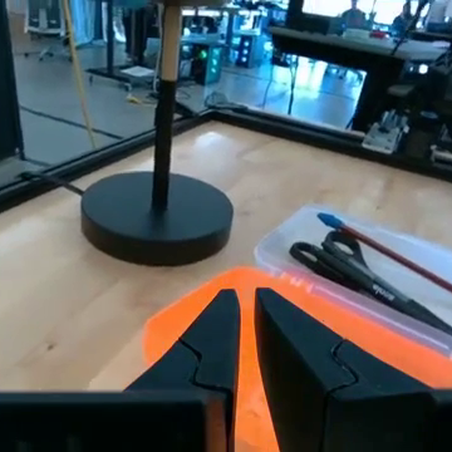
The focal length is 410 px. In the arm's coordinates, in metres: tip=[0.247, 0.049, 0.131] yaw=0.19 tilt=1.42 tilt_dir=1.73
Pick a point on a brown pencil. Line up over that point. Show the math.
Brown pencil: pixel (423, 271)
Where the gripper would land: below the picture
Offset right in the picture ≈ 0.204 m
Offset up in the picture ≈ 0.212 m
Picture right, in the arm's axes = (cos(yaw), sin(yaw)) = (cos(0.19), sin(0.19)) = (0.982, 0.189)
Picture up, in the arm's axes = (-sin(yaw), cos(yaw)) = (-0.189, 0.982)
Move = offset right × picture right + offset up × picture up = 0.204 × (0.982, 0.189) + 0.212 × (-0.189, 0.982) = (0.160, 0.247) m
New position = tip + move = (0.247, 0.049) + (0.160, 0.247) = (0.407, 0.296) m
Distance to move = √(0.160² + 0.247²) = 0.294 m
Already lined up (within 0.02 m)? 0.294 ≥ 0.02, so no
